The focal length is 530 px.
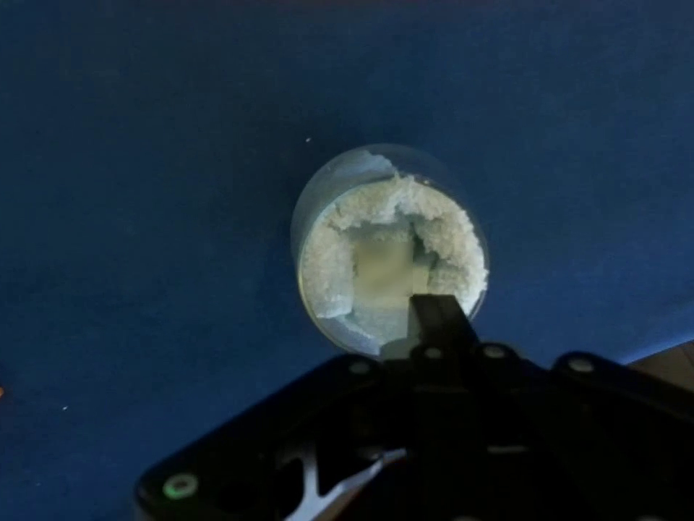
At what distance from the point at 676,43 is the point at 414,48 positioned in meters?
0.133

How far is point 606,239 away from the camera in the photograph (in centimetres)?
30.3

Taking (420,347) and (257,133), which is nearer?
(420,347)

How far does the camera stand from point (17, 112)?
27.9cm

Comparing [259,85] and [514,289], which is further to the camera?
[514,289]

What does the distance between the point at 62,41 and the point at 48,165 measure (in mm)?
65

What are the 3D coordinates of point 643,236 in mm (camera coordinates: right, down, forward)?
(168, -13, 303)

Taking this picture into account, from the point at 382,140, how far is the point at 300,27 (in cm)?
7.0

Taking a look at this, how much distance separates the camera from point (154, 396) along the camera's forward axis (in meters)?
0.330

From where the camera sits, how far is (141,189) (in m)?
0.293

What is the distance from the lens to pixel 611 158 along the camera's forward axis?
29.0 cm

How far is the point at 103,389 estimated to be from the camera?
32.8 cm

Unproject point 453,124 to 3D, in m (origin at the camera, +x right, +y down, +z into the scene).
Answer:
(0.057, -0.073, 0.285)

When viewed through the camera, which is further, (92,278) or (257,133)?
(92,278)

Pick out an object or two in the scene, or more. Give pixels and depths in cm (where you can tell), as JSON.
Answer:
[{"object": "towel", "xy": [326, 270], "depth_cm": 18.2}, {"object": "cup", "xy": [306, 210]}]

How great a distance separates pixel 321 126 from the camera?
0.284 m

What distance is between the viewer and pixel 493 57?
0.275 metres

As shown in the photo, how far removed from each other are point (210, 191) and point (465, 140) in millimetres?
142
